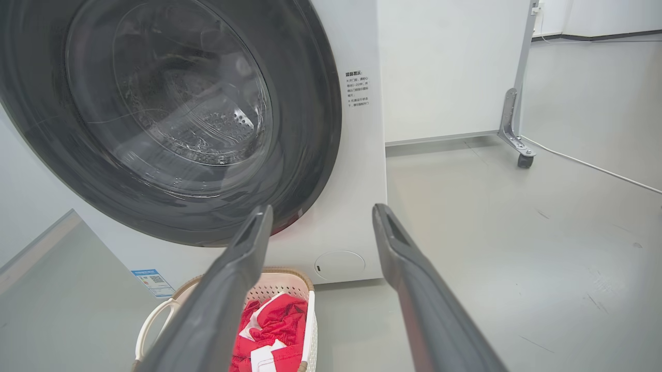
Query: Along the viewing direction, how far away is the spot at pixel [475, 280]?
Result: 594 mm from the camera.
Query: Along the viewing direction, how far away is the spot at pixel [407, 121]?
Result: 1027 mm from the camera.
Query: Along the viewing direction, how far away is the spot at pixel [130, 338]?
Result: 625 mm from the camera.
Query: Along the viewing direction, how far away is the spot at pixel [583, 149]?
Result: 937 mm from the camera.
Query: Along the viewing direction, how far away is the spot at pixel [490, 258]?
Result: 634 mm from the camera.
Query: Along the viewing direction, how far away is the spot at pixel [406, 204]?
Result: 869 mm from the camera.
